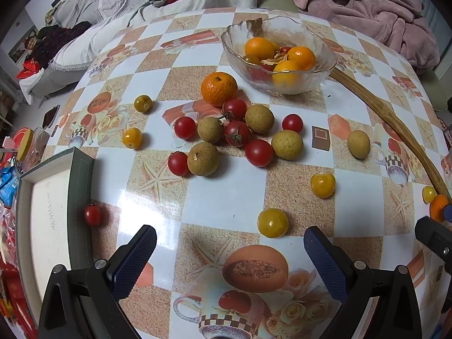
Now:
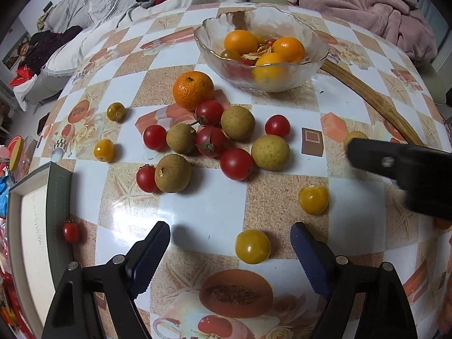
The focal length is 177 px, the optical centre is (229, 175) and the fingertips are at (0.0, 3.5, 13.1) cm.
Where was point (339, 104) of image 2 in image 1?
[344, 107]
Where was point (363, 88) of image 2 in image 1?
[365, 94]
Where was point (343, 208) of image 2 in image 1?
[347, 195]
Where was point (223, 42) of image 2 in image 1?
[243, 47]
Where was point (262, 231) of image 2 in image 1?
[280, 210]
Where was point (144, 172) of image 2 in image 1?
[175, 157]
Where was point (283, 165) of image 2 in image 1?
[297, 156]
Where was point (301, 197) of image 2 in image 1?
[313, 182]
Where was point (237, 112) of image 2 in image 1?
[260, 110]
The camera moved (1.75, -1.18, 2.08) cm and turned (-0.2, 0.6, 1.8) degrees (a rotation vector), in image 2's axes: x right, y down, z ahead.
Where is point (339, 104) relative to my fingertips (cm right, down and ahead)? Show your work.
In image 1: (344, 107)
Lens distortion: too large to triangulate
Estimated depth ≈ 14.6 cm
Right of the camera ≈ 11.4 cm
Down from the camera ≈ -7.3 cm
Offset = (right, down, depth) − fingertips = (11.4, -7.3, 14.6) − (0.0, 3.5, 13.1) = (11.4, -10.8, 1.5) cm
Between the fingers? no
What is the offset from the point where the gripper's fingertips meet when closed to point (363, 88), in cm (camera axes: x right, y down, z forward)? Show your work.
In image 1: (365, 94)
Lens distortion: too large to triangulate
Estimated depth ≈ 14.3 cm
Right of the camera ≈ 15.6 cm
Down from the camera ≈ -10.0 cm
Offset = (right, down, depth) − fingertips = (15.6, -10.0, 14.3) − (0.0, 3.5, 13.1) = (15.6, -13.5, 1.2) cm
Between the fingers? no
